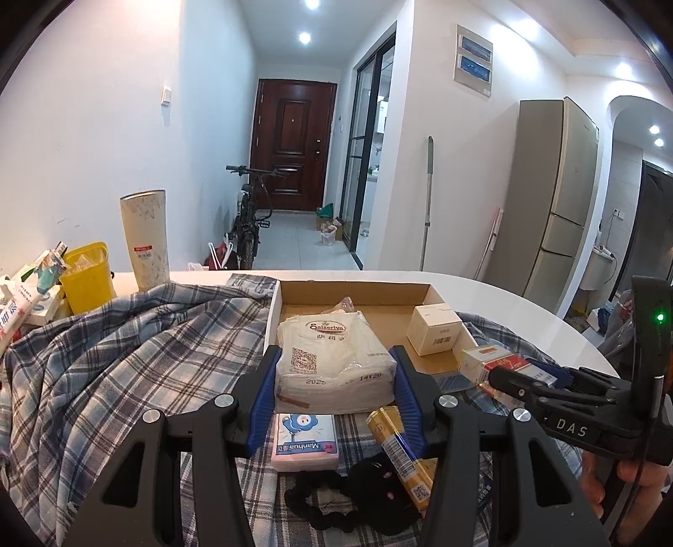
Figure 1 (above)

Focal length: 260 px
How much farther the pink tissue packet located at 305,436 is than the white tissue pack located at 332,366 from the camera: 7 cm.
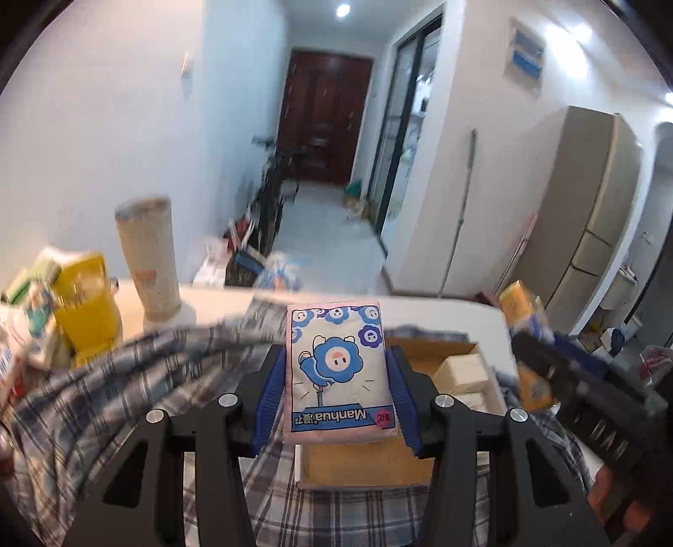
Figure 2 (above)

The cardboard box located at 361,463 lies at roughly 22 cm from the camera.
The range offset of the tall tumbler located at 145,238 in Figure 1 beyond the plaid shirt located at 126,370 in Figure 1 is 12 cm.
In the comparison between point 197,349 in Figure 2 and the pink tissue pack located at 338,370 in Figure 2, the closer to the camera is the pink tissue pack located at 338,370 in Figure 2.
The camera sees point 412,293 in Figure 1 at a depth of 39 cm.
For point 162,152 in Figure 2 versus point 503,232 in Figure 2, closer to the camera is point 162,152 in Figure 2.
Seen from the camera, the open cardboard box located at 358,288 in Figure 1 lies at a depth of 38 cm.
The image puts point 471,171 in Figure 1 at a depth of 144 cm.
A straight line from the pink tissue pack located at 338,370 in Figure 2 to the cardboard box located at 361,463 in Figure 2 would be 18 cm long.
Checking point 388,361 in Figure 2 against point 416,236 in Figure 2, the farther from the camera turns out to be point 416,236 in Figure 2.
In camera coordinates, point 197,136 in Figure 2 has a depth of 103 cm.
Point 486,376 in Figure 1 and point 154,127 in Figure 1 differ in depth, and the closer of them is point 486,376 in Figure 1.
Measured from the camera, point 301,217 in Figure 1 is 376 cm away.
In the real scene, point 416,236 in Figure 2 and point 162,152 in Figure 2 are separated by 138 cm, point to point.
